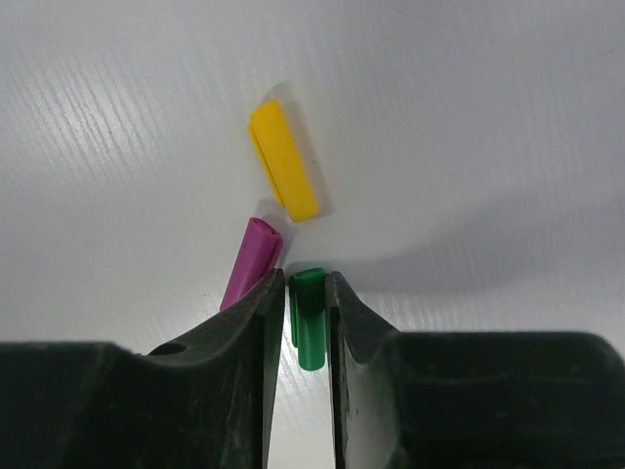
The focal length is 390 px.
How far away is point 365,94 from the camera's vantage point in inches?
5.11

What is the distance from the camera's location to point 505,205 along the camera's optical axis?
5.33 inches

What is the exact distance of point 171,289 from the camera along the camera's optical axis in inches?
6.25

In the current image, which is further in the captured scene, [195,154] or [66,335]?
[66,335]

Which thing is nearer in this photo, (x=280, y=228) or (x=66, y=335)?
(x=280, y=228)

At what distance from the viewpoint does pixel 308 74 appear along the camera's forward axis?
13.0 cm

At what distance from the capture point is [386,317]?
0.152 m

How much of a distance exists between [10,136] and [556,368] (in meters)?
0.188

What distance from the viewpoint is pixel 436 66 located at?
12.5 cm

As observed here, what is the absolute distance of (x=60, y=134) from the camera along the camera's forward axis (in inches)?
5.71

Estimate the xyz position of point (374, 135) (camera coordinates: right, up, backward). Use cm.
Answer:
(1.9, 3.3, -13.3)

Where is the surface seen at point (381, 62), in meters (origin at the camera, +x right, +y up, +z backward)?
(0.020, 0.056, -0.127)

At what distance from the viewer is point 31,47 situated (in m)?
0.137

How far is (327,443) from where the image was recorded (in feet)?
0.566

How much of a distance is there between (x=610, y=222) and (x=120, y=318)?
0.195m

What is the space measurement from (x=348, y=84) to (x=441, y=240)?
65 millimetres

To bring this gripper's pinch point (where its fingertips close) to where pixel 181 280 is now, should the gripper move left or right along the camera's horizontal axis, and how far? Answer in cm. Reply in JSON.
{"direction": "left", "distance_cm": 5.4}

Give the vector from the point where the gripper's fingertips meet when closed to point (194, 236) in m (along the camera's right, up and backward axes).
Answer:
(-0.046, 0.015, -0.001)

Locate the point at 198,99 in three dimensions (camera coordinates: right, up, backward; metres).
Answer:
(-0.043, 0.047, -0.136)

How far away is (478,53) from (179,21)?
0.100m

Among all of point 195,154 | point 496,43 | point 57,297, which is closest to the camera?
point 496,43

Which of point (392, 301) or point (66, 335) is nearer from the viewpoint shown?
point (392, 301)

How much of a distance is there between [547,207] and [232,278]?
0.385 feet

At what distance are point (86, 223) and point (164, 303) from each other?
0.148ft

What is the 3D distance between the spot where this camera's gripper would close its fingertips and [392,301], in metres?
0.033

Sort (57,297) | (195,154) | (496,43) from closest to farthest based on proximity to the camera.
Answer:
1. (496,43)
2. (195,154)
3. (57,297)

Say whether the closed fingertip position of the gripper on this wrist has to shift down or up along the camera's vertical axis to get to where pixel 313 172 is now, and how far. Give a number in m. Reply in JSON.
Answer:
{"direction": "up", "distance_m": 0.038}
